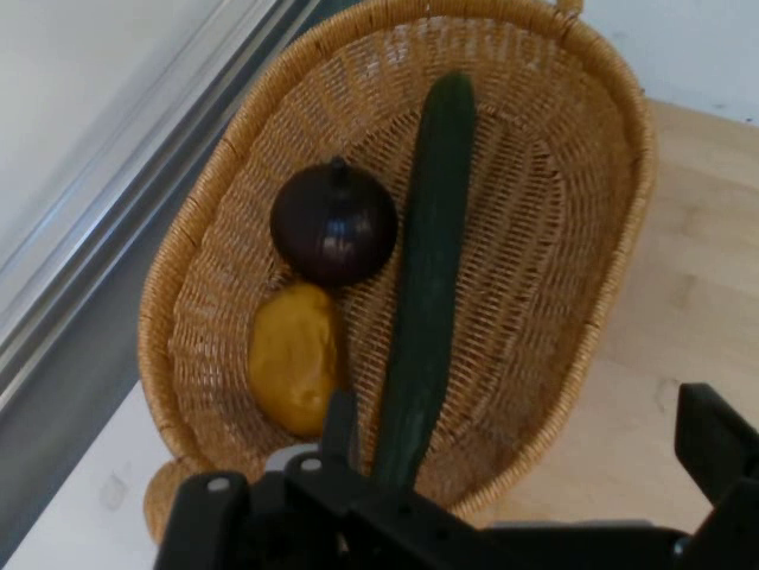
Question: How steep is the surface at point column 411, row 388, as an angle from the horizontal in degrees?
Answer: 19

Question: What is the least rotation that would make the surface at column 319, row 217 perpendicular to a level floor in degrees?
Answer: 71

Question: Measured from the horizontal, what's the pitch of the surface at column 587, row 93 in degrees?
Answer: 72

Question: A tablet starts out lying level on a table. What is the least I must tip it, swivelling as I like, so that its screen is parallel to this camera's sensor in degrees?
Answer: 29

